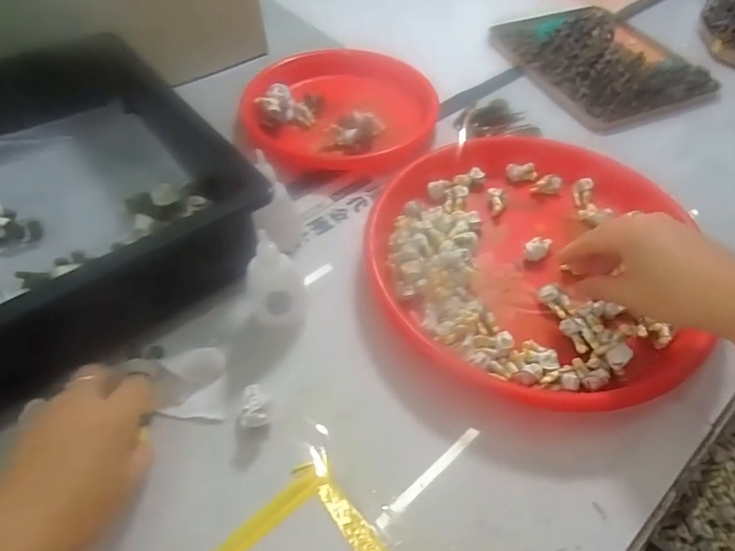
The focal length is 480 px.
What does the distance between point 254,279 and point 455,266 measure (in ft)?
0.53

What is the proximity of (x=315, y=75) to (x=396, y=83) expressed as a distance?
0.10m

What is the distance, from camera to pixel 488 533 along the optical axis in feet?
1.01

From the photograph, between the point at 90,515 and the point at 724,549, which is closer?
the point at 90,515

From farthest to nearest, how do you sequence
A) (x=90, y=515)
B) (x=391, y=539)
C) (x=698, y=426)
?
(x=698, y=426) → (x=391, y=539) → (x=90, y=515)

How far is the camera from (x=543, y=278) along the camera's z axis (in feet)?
1.38

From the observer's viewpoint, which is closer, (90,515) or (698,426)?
(90,515)

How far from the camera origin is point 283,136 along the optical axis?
54.2 centimetres

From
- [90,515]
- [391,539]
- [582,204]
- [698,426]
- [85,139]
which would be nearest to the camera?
[90,515]

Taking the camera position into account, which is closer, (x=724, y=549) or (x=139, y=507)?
(x=139, y=507)

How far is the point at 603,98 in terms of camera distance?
569mm

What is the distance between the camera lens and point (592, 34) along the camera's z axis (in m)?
0.67

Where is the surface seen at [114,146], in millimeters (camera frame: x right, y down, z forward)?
(-262, -135, 525)

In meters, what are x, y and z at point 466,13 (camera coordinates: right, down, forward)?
(0.175, -0.457, 0.829)

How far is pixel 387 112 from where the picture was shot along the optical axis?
562mm

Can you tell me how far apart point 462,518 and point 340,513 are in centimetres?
8.0

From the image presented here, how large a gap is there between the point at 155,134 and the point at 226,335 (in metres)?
0.27

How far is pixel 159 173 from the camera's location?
1.661 ft

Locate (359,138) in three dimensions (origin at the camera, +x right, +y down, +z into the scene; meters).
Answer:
(-0.007, -0.153, 0.538)

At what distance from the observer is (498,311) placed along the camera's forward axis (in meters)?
0.41

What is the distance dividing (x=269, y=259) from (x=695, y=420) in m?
0.34

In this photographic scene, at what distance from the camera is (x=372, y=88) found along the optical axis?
0.58 m

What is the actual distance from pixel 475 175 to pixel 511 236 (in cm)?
7.8
